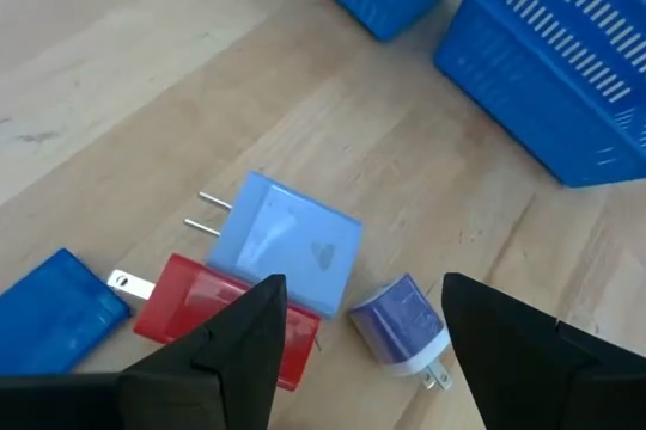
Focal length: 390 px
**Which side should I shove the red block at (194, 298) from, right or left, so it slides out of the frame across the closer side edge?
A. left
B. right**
B. right

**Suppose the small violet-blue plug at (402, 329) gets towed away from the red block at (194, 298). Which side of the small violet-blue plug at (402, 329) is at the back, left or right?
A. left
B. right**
A. left

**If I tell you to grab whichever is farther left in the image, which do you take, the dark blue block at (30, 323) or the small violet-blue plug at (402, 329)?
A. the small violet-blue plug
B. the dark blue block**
B. the dark blue block

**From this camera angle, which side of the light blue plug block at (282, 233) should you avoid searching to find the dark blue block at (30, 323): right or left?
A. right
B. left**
A. right

